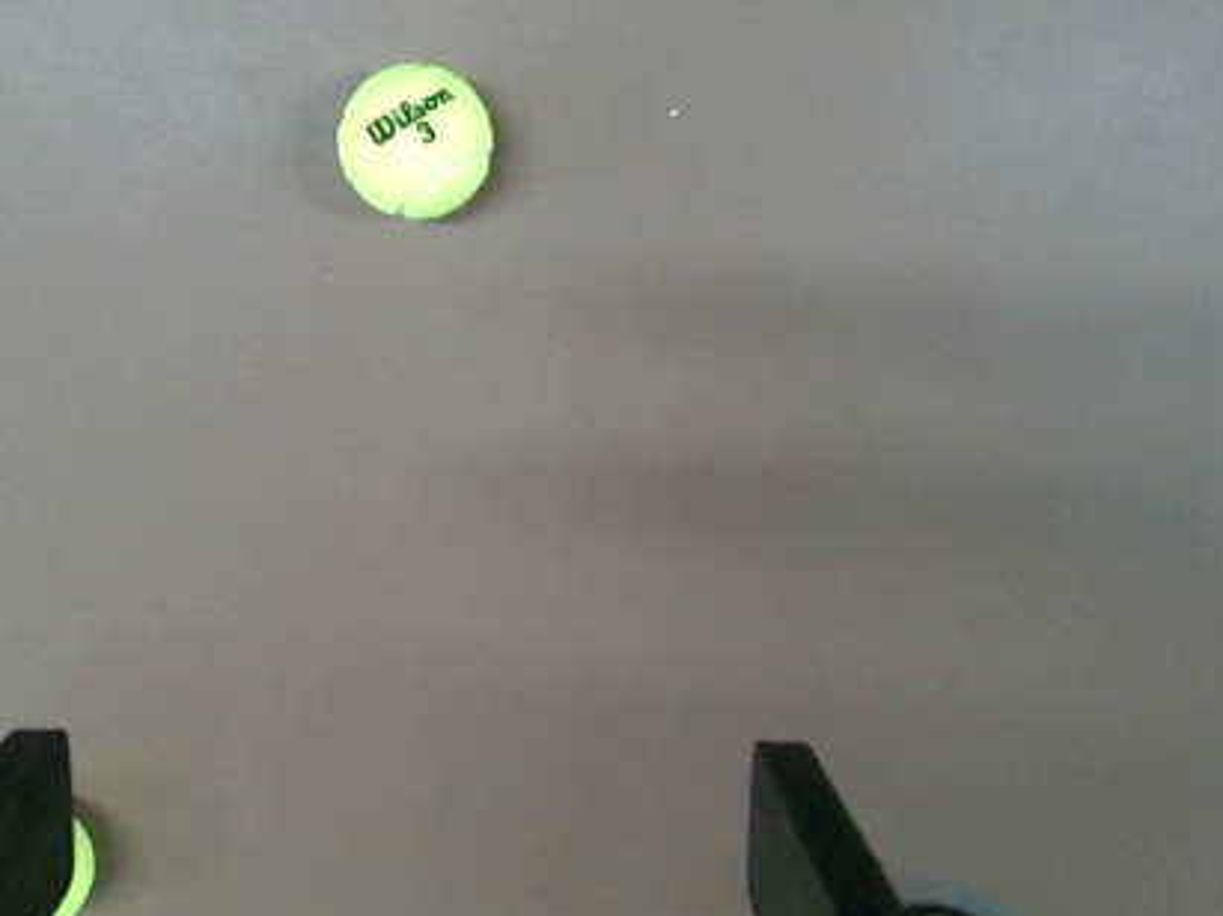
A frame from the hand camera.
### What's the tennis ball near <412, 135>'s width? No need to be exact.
7cm

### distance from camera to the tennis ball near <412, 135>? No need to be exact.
49cm

